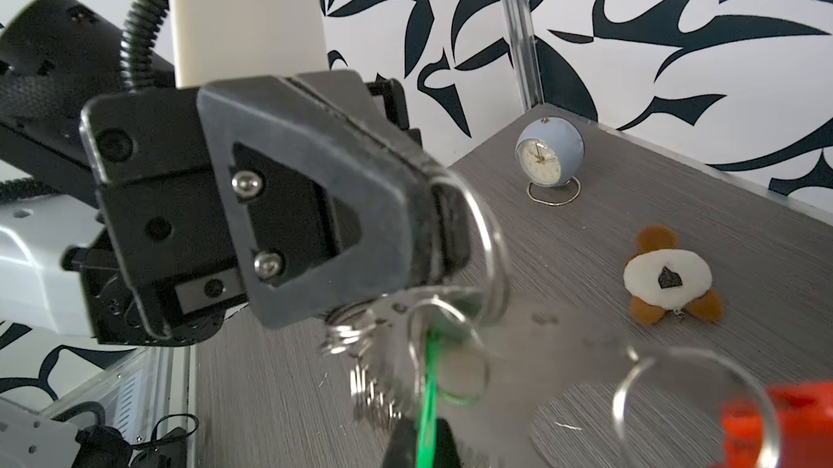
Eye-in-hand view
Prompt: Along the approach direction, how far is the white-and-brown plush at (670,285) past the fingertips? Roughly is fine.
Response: Around 24 cm.

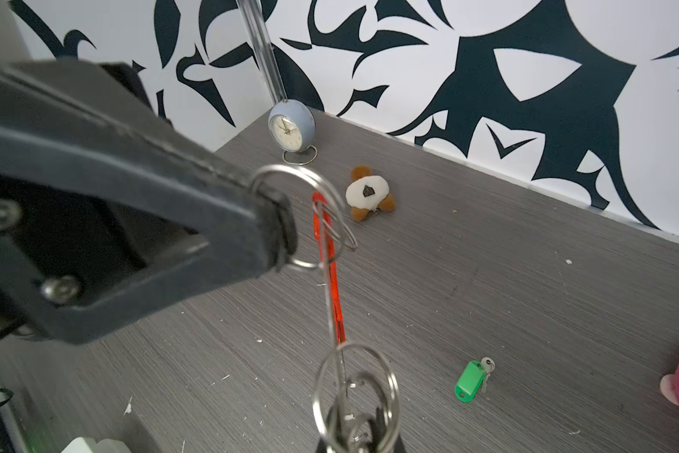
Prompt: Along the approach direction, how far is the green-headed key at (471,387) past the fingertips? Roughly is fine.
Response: Around 17 cm.

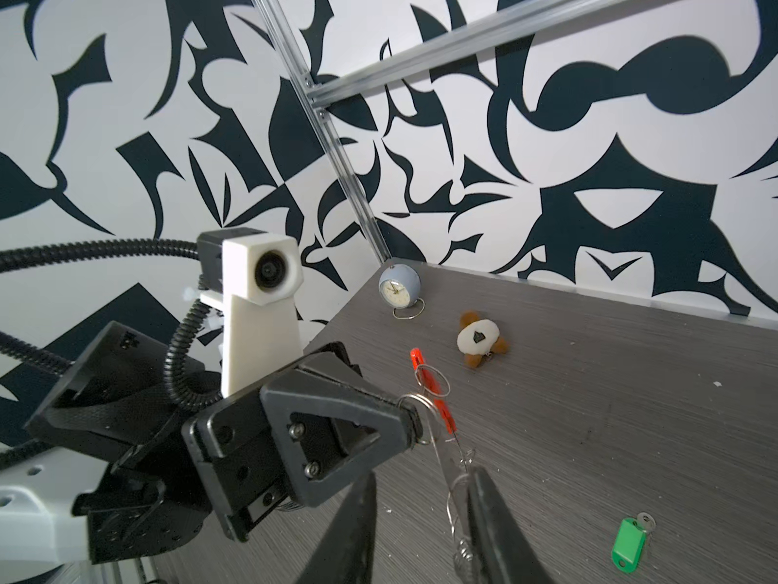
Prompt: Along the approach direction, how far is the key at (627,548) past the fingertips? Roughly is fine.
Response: Around 12 cm.

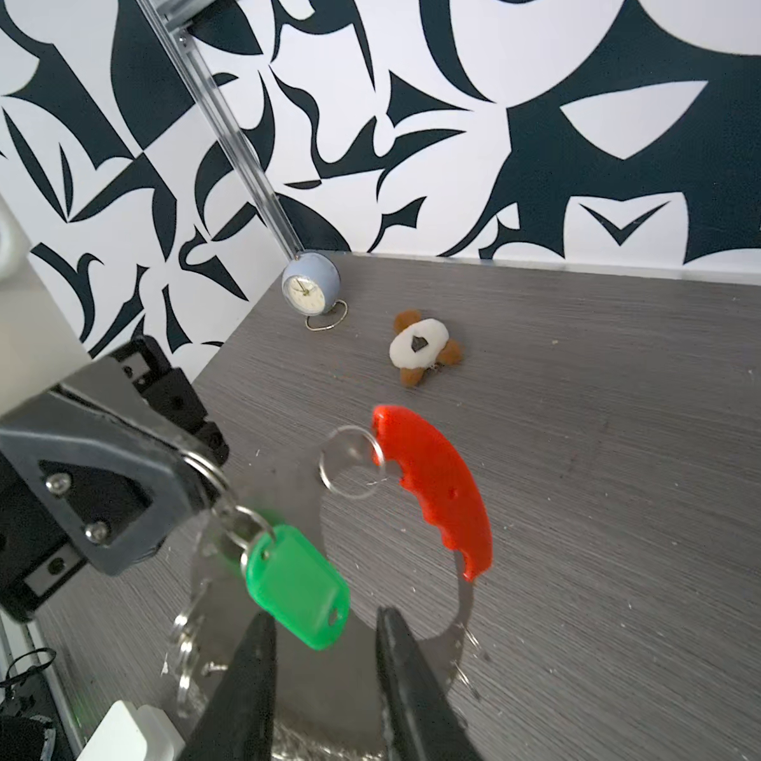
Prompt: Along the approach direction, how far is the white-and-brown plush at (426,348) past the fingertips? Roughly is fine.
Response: Around 42 cm.

